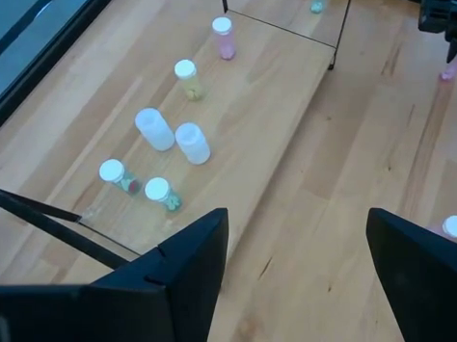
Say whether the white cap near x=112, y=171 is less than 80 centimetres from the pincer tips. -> yes
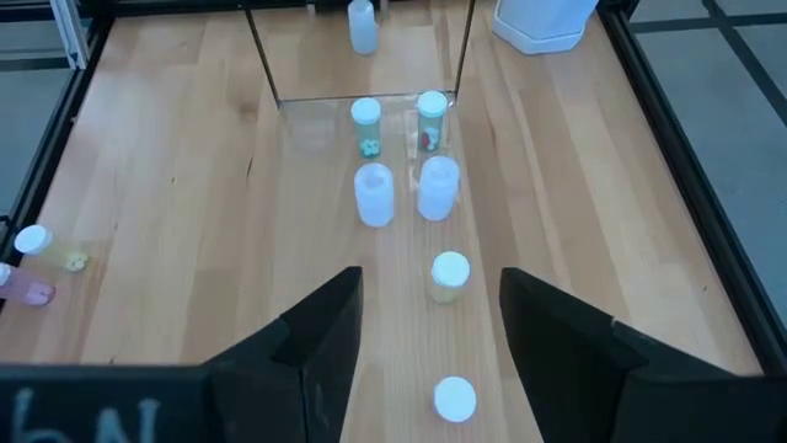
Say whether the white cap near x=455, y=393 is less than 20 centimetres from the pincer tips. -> yes
